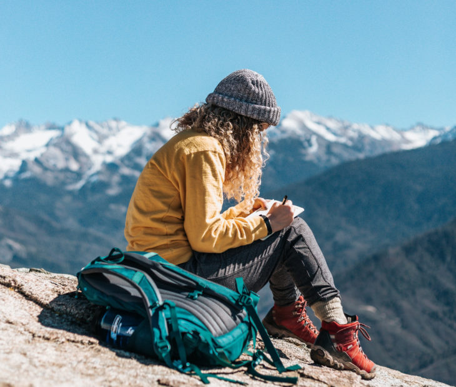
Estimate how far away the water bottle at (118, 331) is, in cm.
343.2
